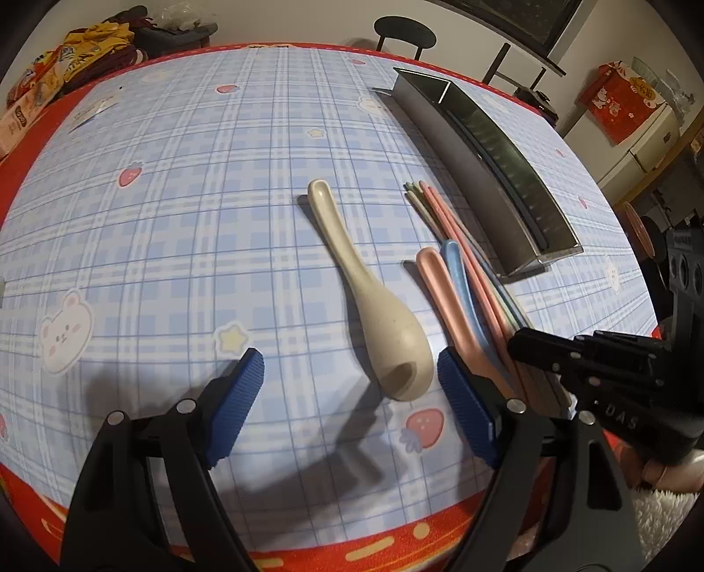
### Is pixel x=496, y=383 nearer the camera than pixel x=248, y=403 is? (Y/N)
N.

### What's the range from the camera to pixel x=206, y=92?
225 mm.

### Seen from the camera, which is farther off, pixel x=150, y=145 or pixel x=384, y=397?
Pixel x=150, y=145.

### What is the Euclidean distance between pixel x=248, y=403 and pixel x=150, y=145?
243 mm.

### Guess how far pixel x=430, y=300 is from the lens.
171 mm.

